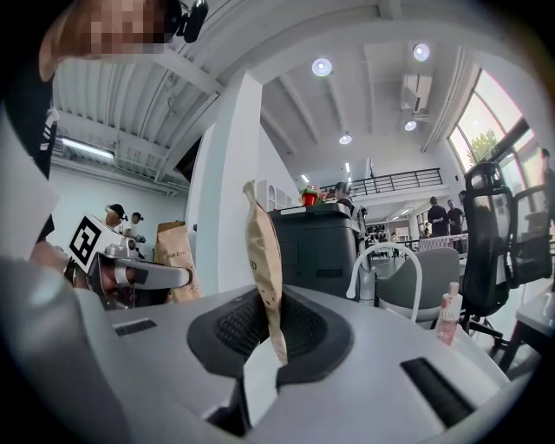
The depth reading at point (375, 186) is 180.4 in.
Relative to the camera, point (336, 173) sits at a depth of 224.2 in.
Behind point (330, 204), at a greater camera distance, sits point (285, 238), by 4.8 in.
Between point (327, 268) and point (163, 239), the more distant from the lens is point (327, 268).
